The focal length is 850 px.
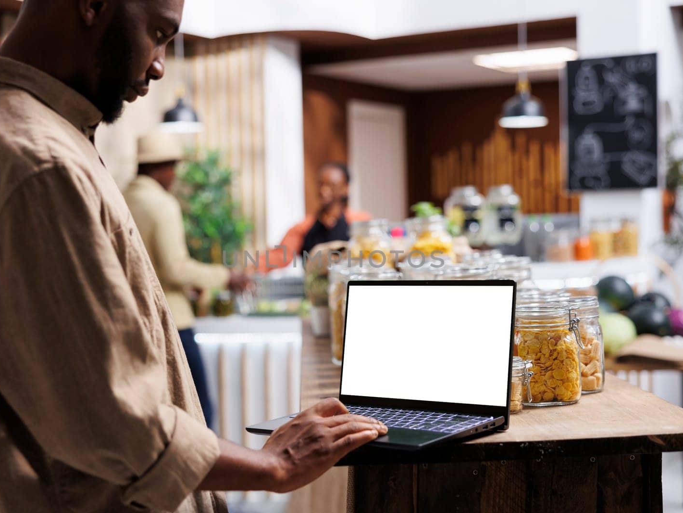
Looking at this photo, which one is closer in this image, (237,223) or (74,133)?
(74,133)

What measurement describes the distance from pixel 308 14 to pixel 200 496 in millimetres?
6060

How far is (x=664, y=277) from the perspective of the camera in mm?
5835

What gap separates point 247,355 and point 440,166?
22.1 ft

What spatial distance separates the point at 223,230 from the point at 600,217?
2.78 m

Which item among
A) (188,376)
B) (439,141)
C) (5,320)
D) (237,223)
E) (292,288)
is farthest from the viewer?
(439,141)

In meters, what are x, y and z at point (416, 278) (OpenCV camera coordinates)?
(0.15, 0.04, 1.71)

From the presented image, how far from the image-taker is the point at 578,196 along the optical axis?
353 inches

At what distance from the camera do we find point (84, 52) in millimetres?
965

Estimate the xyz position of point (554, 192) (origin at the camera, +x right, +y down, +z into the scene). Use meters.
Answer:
(2.32, -0.69, 9.29)

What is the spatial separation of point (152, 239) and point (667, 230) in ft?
14.5

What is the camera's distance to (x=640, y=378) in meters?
4.04

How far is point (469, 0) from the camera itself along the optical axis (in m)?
6.60

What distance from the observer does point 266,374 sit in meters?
3.55

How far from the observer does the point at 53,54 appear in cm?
97

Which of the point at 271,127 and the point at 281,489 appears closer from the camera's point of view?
the point at 281,489

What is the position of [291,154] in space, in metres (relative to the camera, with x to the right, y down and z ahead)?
(-0.44, -0.90, 7.49)

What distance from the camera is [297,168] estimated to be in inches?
297

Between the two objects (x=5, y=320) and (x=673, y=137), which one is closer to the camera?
(x=5, y=320)

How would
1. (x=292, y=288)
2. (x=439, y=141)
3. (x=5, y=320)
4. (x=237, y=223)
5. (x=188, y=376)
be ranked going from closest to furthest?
(x=5, y=320), (x=188, y=376), (x=292, y=288), (x=237, y=223), (x=439, y=141)

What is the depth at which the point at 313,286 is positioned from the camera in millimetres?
2491

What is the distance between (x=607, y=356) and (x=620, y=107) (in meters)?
3.17

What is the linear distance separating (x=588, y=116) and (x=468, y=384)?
201 inches
